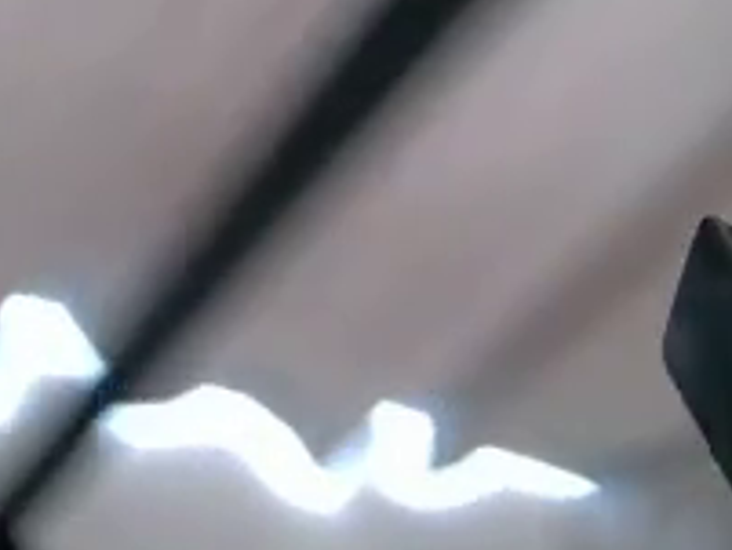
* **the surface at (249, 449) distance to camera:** 136 cm.
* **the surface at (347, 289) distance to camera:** 115 cm.
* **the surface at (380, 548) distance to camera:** 141 cm.
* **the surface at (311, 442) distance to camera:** 140 cm.
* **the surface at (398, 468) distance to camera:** 145 cm.
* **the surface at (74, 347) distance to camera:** 122 cm.
